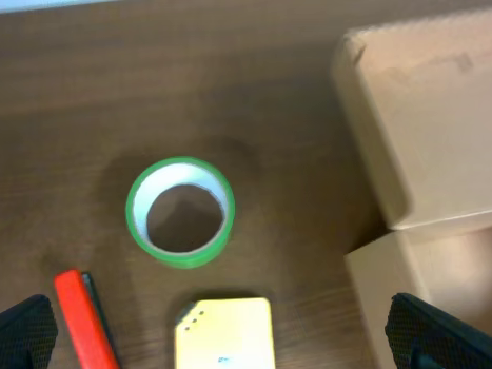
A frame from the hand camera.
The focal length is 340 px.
[request] 45 centimetres forward along the gripper axis — would that still leave it short of the green tape roll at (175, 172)?
[reply] no
[request] Compared with the jaws, is the green tape roll on the left or the right? Use a full sentence.
[reply] With the gripper as reference, the green tape roll sits to the left.
